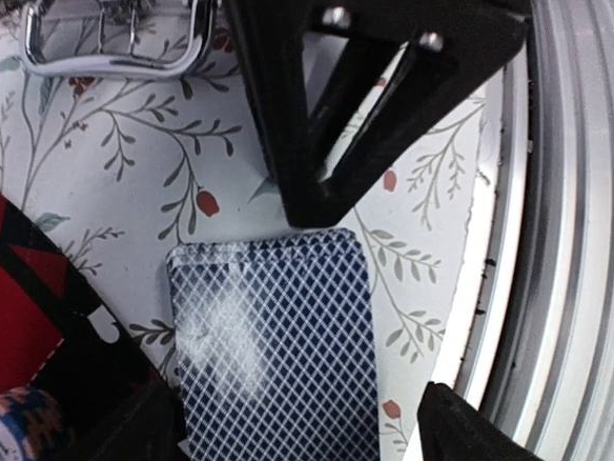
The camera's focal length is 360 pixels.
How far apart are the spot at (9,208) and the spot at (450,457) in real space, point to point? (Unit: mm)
~188 millimeters

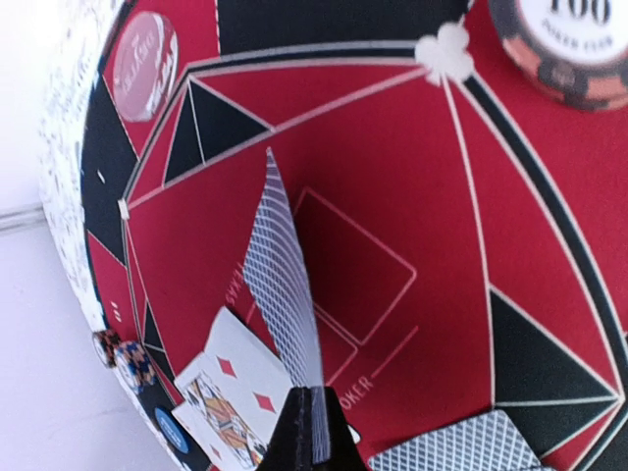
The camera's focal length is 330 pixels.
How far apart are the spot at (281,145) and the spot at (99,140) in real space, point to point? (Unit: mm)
~181 millimeters

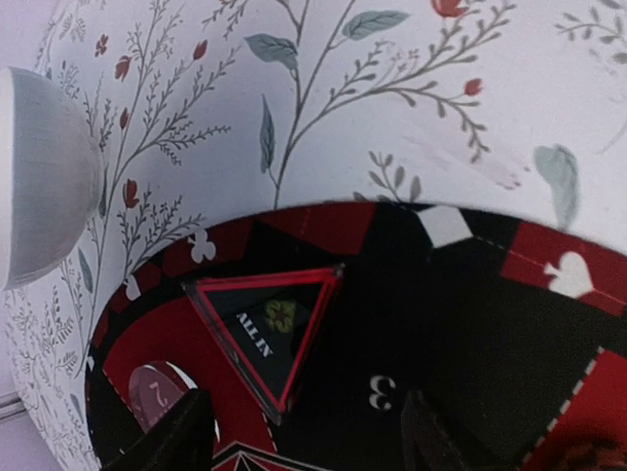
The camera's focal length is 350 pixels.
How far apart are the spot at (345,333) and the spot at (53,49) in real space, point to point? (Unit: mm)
~313 millimeters

